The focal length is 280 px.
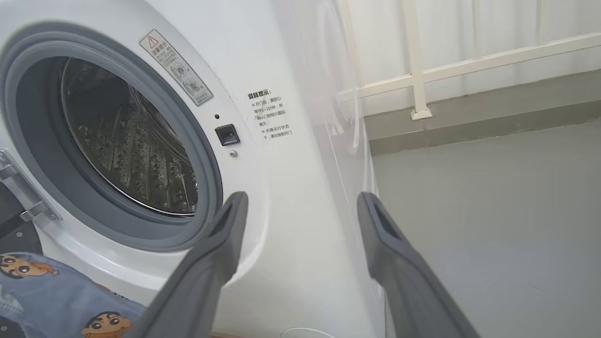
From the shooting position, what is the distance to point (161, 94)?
0.270 m

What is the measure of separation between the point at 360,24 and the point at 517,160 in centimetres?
59.9

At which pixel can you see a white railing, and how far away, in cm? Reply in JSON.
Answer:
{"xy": [498, 58], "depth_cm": 81.4}

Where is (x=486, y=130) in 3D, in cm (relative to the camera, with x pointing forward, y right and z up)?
(84.9, 57.8, 12.0)

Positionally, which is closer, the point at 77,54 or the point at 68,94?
the point at 77,54

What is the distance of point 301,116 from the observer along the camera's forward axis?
0.763ft

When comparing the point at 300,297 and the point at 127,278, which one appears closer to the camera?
the point at 300,297

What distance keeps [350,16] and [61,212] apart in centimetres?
88.2

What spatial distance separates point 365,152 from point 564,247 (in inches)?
16.06

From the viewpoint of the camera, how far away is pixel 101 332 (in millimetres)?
254

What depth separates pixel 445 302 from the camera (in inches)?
2.49

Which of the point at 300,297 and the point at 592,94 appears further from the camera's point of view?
the point at 592,94

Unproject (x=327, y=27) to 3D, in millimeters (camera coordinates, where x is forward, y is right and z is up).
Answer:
(348, 36, 184)

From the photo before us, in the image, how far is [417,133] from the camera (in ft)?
2.967

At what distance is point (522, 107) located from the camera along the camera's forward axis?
82.3 cm

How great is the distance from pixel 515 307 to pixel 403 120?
26.35 inches

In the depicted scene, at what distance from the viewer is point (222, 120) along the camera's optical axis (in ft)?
0.890

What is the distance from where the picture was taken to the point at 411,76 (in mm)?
889
